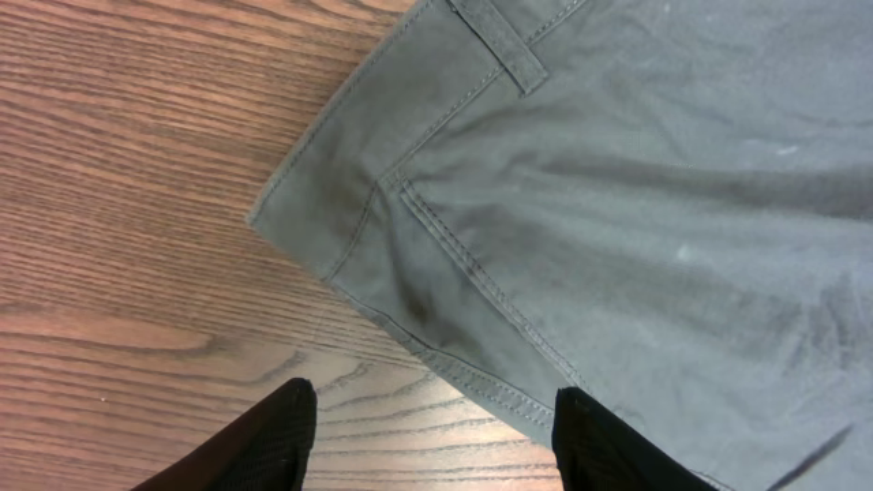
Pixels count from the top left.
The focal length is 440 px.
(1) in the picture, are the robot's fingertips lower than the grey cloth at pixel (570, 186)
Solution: Yes
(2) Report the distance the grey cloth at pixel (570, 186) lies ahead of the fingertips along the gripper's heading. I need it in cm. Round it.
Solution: Approx. 11 cm
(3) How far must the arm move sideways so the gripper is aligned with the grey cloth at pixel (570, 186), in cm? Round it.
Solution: 6 cm right
